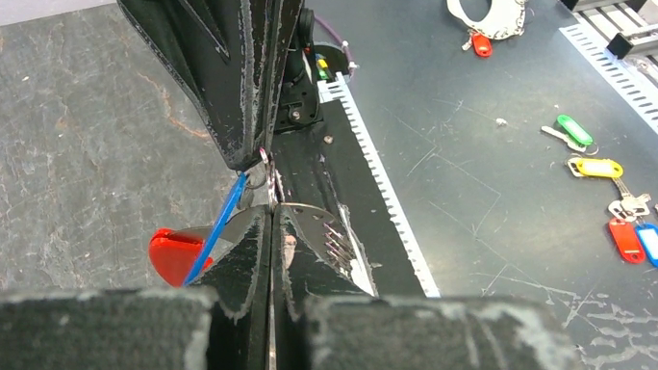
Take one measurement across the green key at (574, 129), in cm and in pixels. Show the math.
Physical span ~ 4.8 cm
Edge pixels: (560, 115), (589, 144)
Span in the image = sqrt((589 - 560)**2 + (144 - 115)**2) = 41 px
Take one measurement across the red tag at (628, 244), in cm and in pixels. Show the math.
Physical span ~ 4.7 cm
Edge pixels: (617, 219), (637, 263)
Span in the image = sqrt((637 - 617)**2 + (263 - 219)**2) = 48 px
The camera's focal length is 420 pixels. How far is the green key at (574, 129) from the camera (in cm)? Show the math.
Distance = focal length * physical span / span in the image = 420 * 4.8 / 41 = 49.2 cm
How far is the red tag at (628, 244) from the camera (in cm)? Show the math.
Distance = focal length * physical span / span in the image = 420 * 4.7 / 48 = 41.1 cm
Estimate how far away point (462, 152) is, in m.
0.51
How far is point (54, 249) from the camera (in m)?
0.47
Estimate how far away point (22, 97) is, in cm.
60.9
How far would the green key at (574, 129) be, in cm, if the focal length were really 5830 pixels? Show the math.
Distance = focal length * physical span / span in the image = 5830 * 4.8 / 41 = 682.5 cm
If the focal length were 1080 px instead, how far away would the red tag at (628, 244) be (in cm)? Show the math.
Distance = focal length * physical span / span in the image = 1080 * 4.7 / 48 = 105.8 cm
